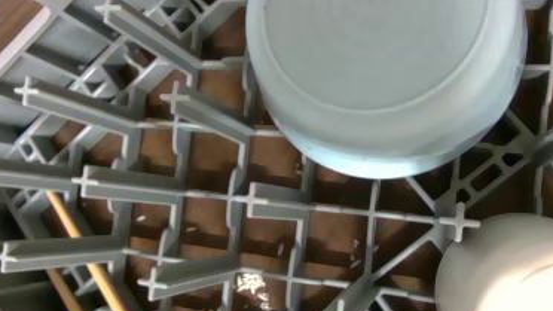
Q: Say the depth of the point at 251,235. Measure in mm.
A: 269 millimeters
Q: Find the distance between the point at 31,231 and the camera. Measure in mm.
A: 306 millimeters
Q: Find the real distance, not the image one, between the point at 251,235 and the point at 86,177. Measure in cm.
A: 9.8 centimeters
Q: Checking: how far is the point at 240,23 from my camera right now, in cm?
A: 28.8 centimeters
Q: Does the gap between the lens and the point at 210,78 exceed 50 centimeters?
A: no
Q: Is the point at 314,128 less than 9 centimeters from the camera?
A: no
